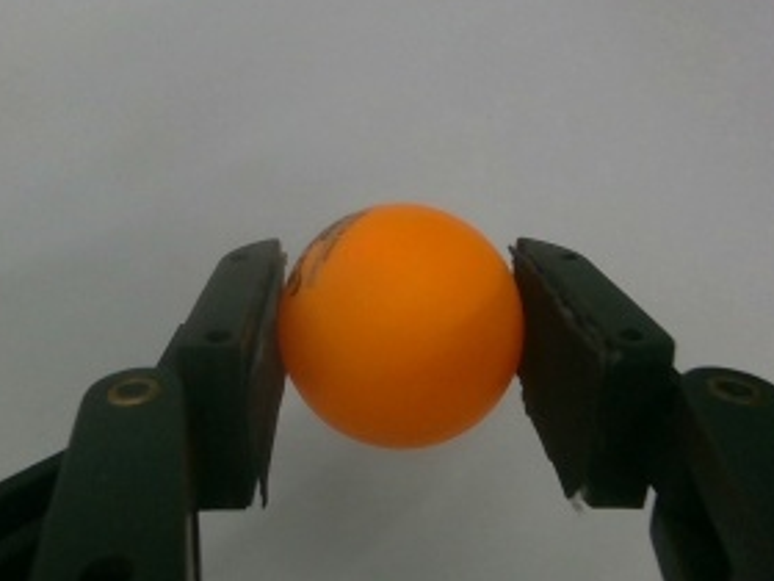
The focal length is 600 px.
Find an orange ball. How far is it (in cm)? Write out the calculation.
Position in the image: (399, 325)
Edge pixels: (280, 327), (523, 327)
Apparent span = 523 - 280 = 243 px
True span ≈ 3.5 cm
Depth = focal length * true span / apparent span = 600 * 3.5 / 243 = 8.6 cm
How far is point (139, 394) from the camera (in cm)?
6.9
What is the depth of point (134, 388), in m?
0.070
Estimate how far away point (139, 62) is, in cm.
19.7
